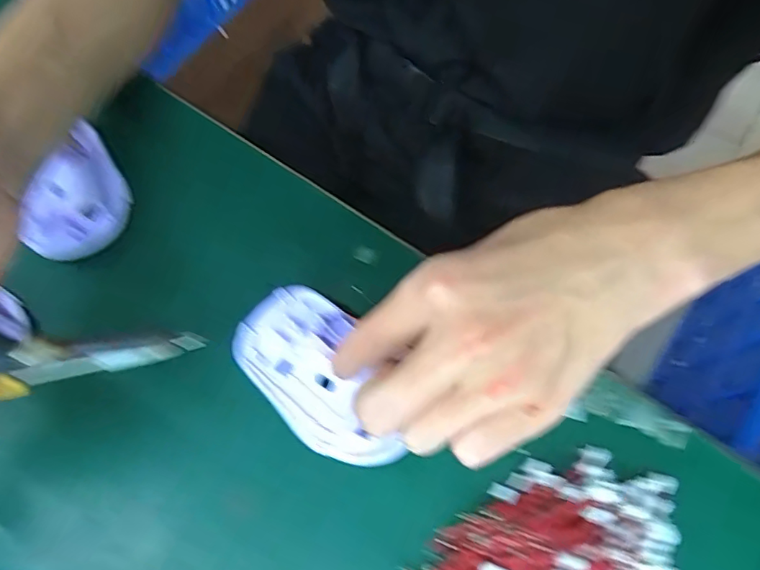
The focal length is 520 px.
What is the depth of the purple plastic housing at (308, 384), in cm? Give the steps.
Endpoints: (262, 300), (394, 462)
True size ≈ 10.4 cm
Size in pixels = sqrt((394 - 262)^2 + (462 - 300)^2) = 209 px
Distance = focal length * true size / size in pixels = 520 * 10.4 / 209 = 25.9 cm
